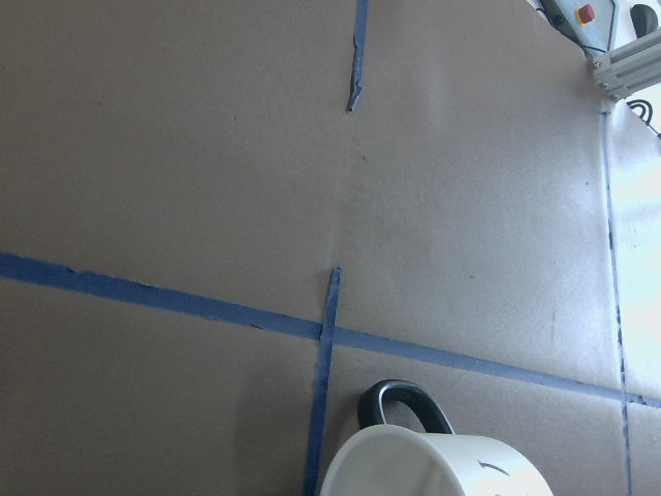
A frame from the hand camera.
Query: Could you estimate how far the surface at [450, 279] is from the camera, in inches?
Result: 13.9in from the camera.
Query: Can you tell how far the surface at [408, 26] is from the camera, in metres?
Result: Depth: 0.378m.
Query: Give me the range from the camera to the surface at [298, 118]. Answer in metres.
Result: Roughly 0.291m.
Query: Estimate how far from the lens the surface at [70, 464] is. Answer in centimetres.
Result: I'd say 18.6cm.
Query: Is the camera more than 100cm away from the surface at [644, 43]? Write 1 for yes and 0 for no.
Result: 0
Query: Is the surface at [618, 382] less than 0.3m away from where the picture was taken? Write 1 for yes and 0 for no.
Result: 0
